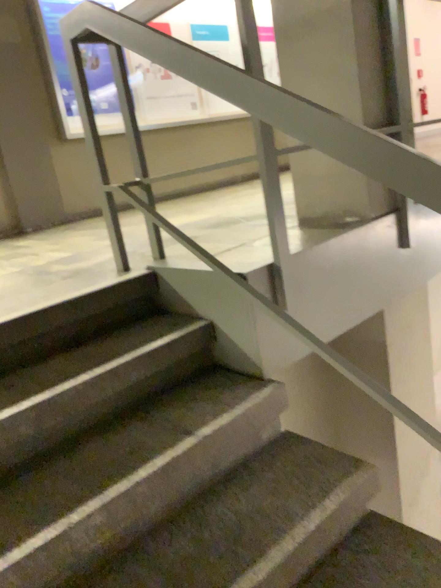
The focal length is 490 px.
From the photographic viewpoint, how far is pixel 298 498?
4.06 feet

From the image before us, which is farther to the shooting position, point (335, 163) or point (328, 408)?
point (328, 408)

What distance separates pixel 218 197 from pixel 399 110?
196 centimetres

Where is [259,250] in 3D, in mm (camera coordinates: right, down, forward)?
(147, -136, 1806)

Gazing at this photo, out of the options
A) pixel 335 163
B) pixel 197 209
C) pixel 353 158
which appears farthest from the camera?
pixel 197 209

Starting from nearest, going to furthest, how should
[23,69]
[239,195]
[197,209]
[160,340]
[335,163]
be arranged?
[160,340] → [335,163] → [197,209] → [239,195] → [23,69]

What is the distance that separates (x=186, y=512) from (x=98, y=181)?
1168 millimetres

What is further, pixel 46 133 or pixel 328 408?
pixel 46 133

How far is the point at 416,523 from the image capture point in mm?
2363

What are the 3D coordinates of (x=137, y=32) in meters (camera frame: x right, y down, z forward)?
(-0.24, -0.75, 1.45)

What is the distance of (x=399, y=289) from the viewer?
1995 mm

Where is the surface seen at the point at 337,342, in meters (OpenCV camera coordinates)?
(0.49, 0.23, 2.06)

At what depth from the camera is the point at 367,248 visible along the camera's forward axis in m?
1.86

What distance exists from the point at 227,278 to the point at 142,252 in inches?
41.8

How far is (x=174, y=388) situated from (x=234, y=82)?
0.93 metres

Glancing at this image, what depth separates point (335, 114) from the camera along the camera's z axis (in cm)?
108

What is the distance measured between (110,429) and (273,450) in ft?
1.58

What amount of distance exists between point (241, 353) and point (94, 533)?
27.8 inches

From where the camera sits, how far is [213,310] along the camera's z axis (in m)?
1.62

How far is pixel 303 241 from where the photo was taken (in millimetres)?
2066

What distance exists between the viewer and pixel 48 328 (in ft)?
5.11

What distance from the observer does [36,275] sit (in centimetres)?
210

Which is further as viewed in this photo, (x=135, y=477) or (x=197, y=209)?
(x=197, y=209)
